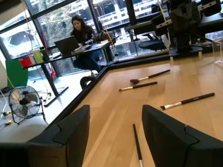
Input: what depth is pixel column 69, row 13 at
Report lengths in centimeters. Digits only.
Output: 362.6
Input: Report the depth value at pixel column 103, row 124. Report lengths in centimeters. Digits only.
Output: 42.3
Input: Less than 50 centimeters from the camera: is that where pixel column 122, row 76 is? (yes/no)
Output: No
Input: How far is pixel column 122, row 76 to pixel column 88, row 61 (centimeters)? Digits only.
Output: 201.9
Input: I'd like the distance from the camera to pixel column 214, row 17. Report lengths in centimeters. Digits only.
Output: 90.9
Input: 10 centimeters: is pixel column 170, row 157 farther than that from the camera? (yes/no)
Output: No
